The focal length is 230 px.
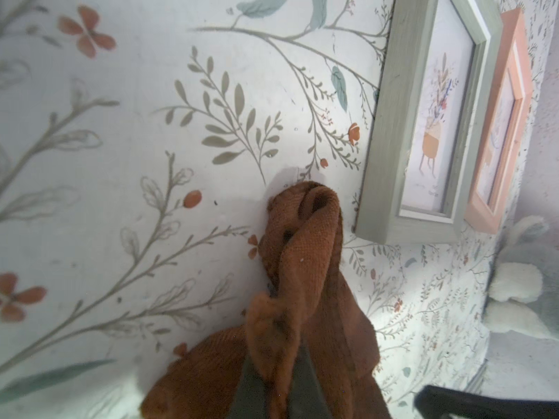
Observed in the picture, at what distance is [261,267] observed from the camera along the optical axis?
0.12 meters

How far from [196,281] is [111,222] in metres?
0.04

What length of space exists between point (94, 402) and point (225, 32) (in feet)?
0.46

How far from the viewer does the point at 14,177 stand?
0.07m

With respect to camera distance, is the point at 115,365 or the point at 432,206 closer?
the point at 115,365

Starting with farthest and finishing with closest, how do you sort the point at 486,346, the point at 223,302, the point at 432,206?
the point at 486,346
the point at 432,206
the point at 223,302

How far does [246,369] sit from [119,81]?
0.10m

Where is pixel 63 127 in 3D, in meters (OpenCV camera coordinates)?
(-0.065, -0.023, 0.072)

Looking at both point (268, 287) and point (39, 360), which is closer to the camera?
point (39, 360)

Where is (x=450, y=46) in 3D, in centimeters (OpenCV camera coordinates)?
(11.9, -10.6, 16.0)

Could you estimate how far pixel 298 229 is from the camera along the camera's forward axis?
111 millimetres

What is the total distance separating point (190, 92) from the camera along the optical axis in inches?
3.51

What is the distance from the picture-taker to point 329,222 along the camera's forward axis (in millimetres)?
108

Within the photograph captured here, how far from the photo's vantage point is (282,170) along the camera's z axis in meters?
0.12

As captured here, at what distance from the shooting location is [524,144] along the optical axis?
1.350 feet

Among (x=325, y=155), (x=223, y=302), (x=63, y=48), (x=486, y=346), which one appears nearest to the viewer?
(x=63, y=48)

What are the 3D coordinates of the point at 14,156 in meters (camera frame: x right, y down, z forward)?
(-0.074, -0.014, 0.067)

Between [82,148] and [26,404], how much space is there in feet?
0.26

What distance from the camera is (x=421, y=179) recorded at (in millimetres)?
167

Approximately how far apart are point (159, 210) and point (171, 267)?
0.88 inches

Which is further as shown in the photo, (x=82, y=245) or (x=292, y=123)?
(x=292, y=123)

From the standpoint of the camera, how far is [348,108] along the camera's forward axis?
0.455ft

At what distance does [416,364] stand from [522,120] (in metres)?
0.32
